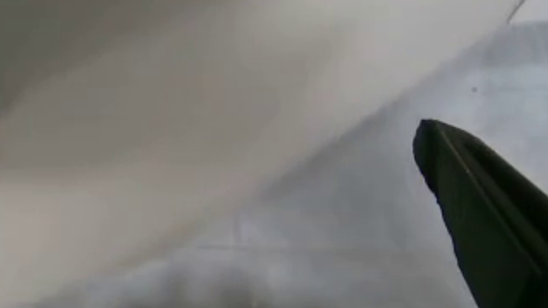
Q: distance camera the spot at pixel (x=382, y=134)
Use m. Round it.
A: 0.68
Q: For the log: distance between the spot at pixel (x=471, y=74) and the spot at pixel (x=399, y=148) in m? Round it.
A: 0.11
Q: Work out how far the spot at pixel (x=283, y=206) is from the camera's viewpoint. Use m. Round it.
A: 0.70
Q: What distance separates the spot at pixel (x=483, y=88) from the camera in m? Round it.
A: 0.66
Q: Between the spot at pixel (x=420, y=206) and the spot at pixel (x=382, y=134), how far is it in m? Round it.
A: 0.09
Q: I want to know how far the spot at pixel (x=283, y=206) is from the spot at pixel (x=483, y=88). Use m. Round it.
A: 0.26
Q: How far is the spot at pixel (x=420, y=206) from me, looking through this camera in m? Round it.
A: 0.67
